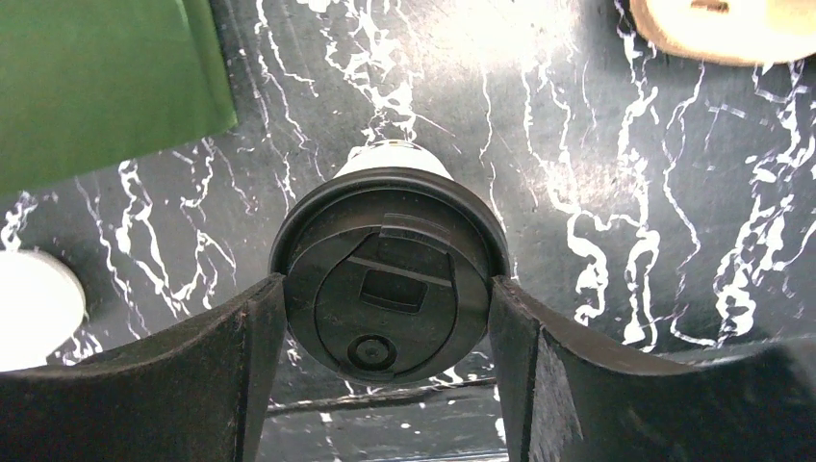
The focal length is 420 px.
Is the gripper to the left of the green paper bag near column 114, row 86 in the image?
No.
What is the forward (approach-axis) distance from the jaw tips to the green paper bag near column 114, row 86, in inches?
Approximately 3.7 in.
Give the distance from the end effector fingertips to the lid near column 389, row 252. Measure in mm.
Approximately 22 mm.
